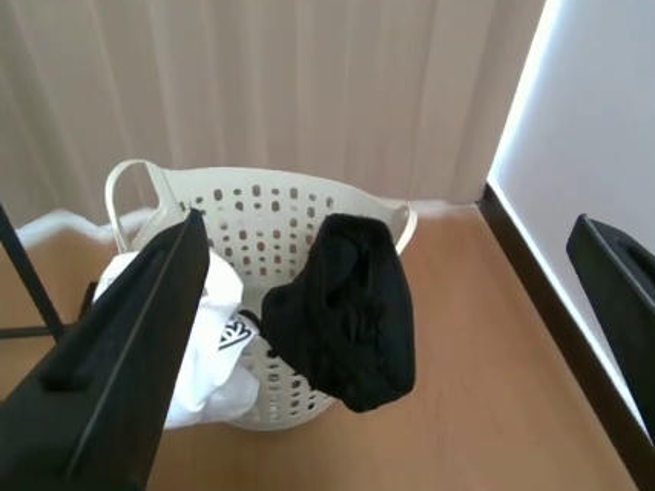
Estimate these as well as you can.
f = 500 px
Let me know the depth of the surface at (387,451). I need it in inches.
about 33.8 inches

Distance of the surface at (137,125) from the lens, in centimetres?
about 110.4 centimetres

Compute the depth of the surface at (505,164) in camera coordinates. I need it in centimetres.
about 123.8 centimetres

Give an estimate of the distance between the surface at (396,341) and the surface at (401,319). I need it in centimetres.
about 2.7 centimetres

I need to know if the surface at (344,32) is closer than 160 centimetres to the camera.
yes

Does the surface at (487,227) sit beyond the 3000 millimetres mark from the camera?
no

